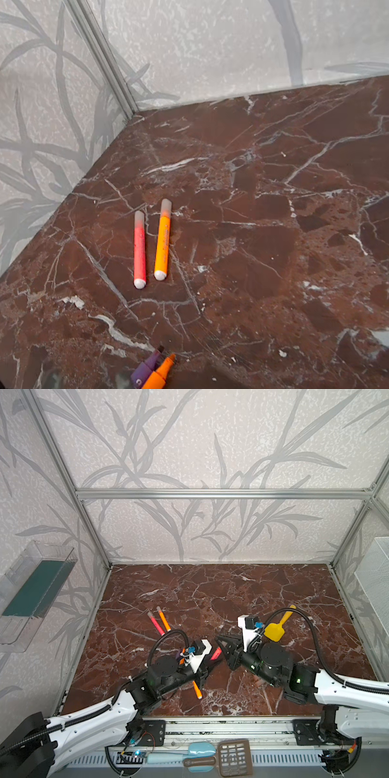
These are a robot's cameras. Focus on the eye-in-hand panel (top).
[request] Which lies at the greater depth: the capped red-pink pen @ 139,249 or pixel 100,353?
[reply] the capped red-pink pen @ 139,249
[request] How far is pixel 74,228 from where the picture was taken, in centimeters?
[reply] ~57.0 centimeters
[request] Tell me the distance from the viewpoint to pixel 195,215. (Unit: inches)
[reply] ~19.3 inches
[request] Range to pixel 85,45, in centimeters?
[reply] ~74.2 centimeters
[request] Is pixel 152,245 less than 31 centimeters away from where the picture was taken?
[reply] no
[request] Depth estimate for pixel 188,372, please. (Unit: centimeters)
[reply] ~33.5 centimeters
